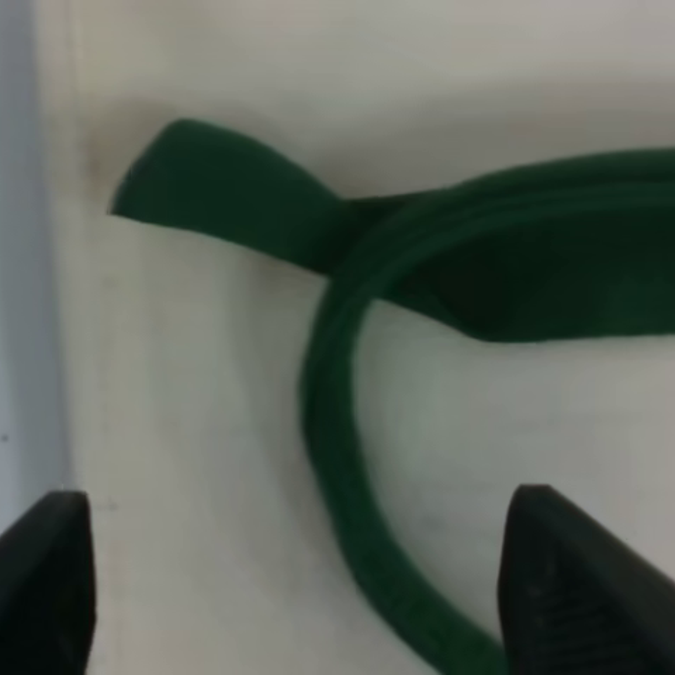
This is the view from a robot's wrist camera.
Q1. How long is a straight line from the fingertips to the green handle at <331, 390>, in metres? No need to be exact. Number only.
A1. 0.12

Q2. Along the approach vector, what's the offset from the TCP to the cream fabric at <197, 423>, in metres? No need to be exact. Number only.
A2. 0.12

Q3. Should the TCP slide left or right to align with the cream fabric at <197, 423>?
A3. left

